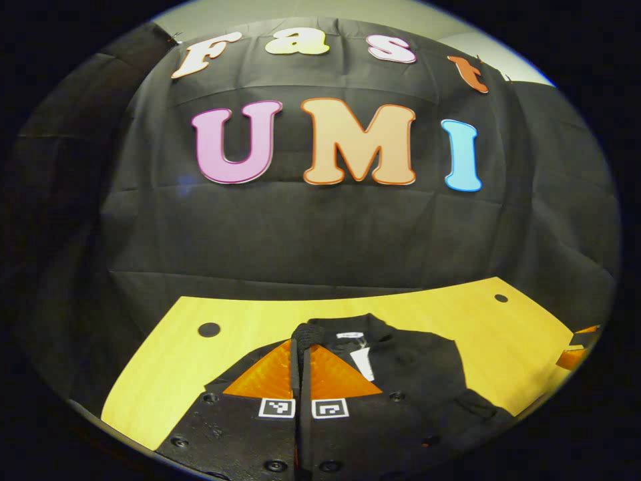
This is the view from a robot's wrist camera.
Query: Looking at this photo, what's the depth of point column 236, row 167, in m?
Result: The depth is 0.556 m.
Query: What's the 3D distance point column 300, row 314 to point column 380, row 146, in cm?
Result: It comes to 54.6 cm.
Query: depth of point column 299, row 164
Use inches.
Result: About 21.8 in.
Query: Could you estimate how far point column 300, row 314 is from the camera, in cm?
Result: The depth is 46.0 cm.
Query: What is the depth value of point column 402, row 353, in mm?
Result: Its depth is about 310 mm.
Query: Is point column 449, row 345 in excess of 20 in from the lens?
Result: No
